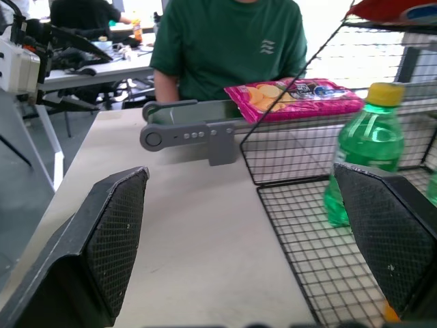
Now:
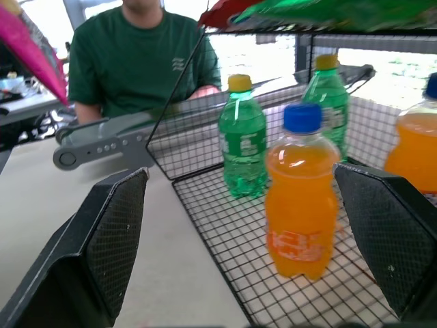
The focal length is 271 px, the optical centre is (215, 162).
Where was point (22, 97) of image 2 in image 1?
[109, 61]
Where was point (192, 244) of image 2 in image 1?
[281, 275]
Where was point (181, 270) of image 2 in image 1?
[268, 306]
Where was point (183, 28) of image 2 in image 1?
[281, 8]
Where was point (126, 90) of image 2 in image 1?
[209, 67]
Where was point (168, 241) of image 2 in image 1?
[254, 263]
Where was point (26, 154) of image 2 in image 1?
[109, 122]
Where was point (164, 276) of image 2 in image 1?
[248, 308]
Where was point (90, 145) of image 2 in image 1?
[178, 129]
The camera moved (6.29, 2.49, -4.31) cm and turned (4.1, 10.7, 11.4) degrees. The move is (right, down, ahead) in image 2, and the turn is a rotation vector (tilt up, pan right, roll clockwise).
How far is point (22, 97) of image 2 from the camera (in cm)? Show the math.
In image 1: (109, 61)
Lens distortion: small
With the camera's turn undone = (109, 61) rotated by (-4.1, -10.7, -11.4) degrees = (31, 103)
Parallax in x = 31 − 22 = 9 px, too small to triangulate
Depth by eye ≈ 117.9 cm
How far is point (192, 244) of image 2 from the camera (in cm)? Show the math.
In image 1: (281, 275)
Lens distortion: small
With the camera's turn undone = (281, 275) rotated by (-4.1, -10.7, -11.4) degrees = (253, 284)
Parallax in x = 253 − 192 = 61 px
Pixels from centre = 253 − 215 = 38 px
Depth = (focal length × move right − pixels from centre × move ahead) / parallax = (271 × 6.29 − 38 × (-4.31)) / 61 = (1704.59 − (-163.78)) / 61 = 1868.37 / 61 = 30.6 cm
